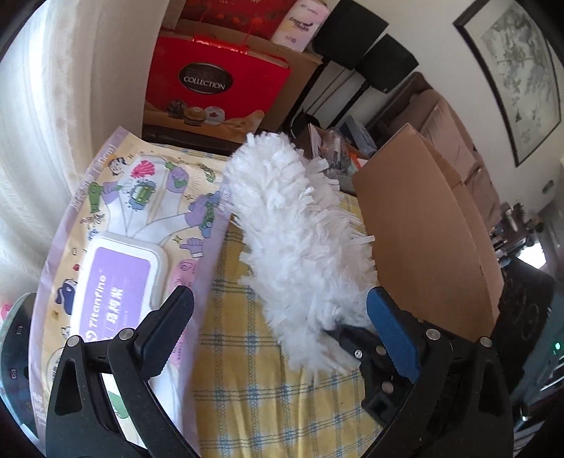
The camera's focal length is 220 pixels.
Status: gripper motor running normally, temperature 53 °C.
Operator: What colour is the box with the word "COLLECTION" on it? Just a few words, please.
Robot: mostly red
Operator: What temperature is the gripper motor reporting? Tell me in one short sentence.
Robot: The gripper motor is reporting 53 °C.
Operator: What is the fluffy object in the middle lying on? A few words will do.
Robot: a checked cloth
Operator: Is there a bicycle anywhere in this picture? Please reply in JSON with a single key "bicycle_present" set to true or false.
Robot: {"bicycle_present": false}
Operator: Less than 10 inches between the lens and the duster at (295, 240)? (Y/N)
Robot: Y.
